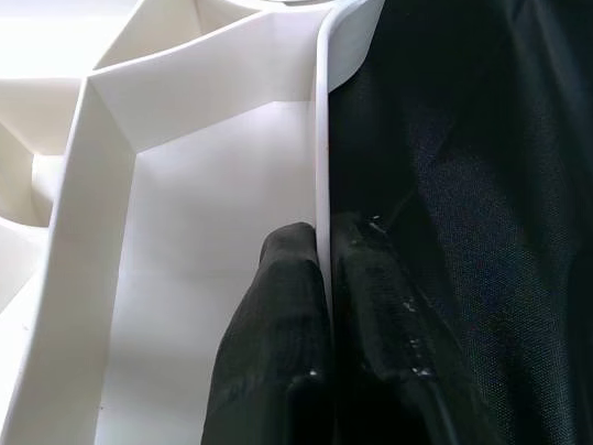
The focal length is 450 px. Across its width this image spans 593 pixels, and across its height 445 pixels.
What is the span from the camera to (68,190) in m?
0.117

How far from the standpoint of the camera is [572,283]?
0.132 meters

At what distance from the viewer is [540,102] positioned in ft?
0.519

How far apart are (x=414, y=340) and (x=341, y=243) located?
2.3cm

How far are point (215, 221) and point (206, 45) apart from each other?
2.15 inches

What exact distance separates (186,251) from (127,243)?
0.063 feet

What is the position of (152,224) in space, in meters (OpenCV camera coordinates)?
(-0.046, 0.001, 0.143)

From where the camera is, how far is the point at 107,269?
131 mm

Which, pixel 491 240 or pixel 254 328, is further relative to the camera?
pixel 491 240

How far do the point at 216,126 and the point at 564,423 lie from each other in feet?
0.447

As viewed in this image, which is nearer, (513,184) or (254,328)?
(254,328)

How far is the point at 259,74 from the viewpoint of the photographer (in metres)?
0.146

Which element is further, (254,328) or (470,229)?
(470,229)

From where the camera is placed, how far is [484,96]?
0.524 ft

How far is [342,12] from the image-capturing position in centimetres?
11.8

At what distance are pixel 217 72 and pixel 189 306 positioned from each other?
0.073 m

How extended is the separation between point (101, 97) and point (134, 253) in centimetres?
4.9

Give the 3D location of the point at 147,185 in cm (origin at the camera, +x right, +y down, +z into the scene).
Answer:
(-5.0, -1.2, 15.0)

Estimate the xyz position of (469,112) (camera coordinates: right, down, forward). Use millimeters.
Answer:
(60, -38, 157)

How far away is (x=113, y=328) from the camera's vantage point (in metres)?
0.129

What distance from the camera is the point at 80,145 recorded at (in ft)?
0.404
